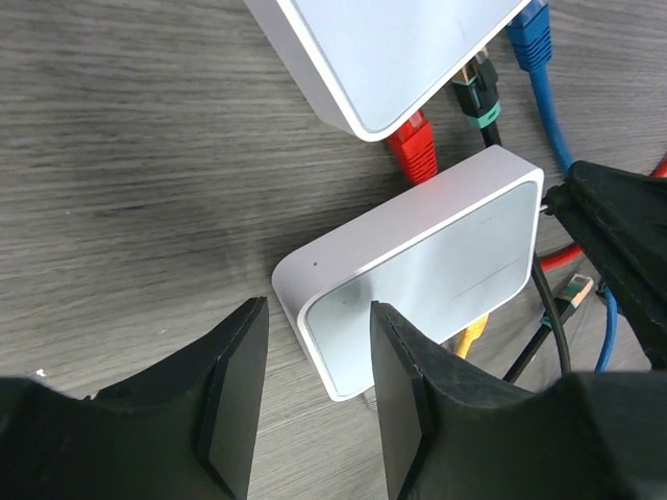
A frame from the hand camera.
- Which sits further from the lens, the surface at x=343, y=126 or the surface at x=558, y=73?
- The surface at x=558, y=73.
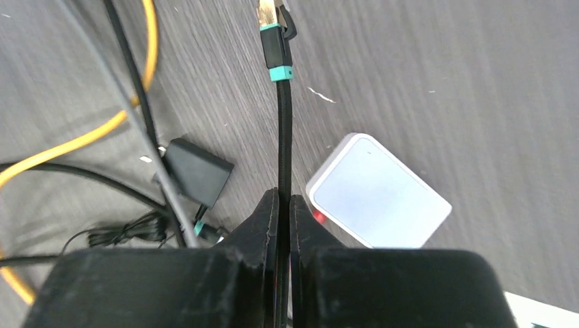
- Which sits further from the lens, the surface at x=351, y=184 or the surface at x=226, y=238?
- The surface at x=351, y=184.
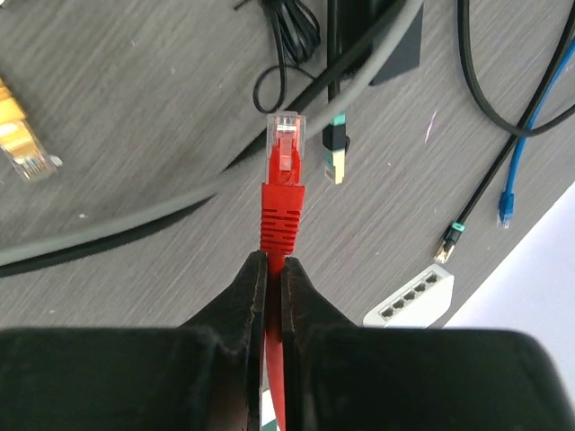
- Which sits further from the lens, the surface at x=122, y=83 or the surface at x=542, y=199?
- The surface at x=542, y=199.
